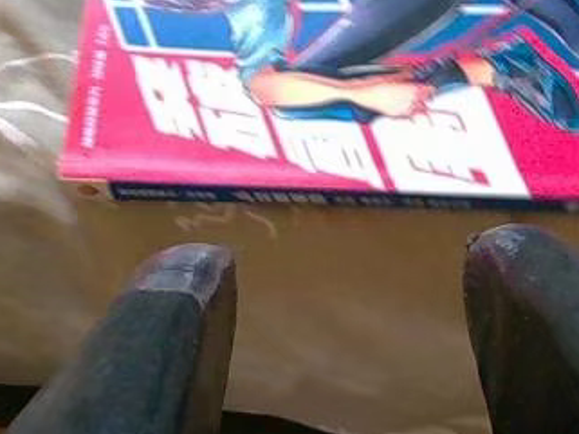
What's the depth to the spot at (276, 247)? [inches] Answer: 10.0
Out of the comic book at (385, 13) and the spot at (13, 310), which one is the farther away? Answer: spot at (13, 310)
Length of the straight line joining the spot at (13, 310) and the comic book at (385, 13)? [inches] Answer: 7.1
